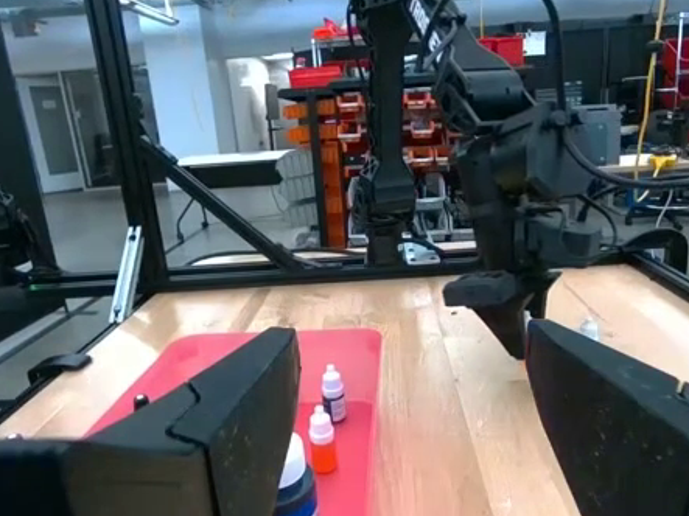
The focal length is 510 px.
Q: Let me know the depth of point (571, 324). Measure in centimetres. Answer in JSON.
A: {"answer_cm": 56.2}
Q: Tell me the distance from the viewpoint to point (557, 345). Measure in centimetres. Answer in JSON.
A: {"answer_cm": 8.9}
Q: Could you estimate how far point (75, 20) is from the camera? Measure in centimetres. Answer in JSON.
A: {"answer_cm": 424.3}
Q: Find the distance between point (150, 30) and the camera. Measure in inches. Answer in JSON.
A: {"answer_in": 179.6}
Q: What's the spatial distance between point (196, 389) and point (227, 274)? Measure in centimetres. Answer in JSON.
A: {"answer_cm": 78.5}
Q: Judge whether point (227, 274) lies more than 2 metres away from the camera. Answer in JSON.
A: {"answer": false}
